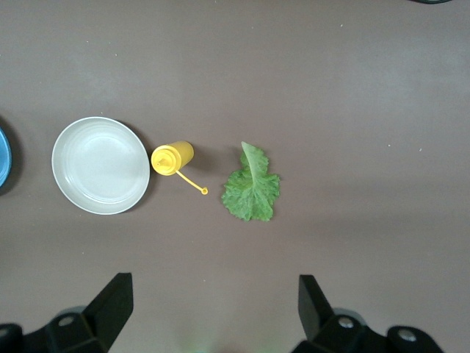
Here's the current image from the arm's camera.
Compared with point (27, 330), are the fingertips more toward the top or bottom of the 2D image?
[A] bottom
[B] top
B
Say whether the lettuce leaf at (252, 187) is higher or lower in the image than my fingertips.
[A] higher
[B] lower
A
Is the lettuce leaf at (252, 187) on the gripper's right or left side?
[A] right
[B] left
A
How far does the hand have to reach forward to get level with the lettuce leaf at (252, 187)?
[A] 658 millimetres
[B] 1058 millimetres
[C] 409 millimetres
C
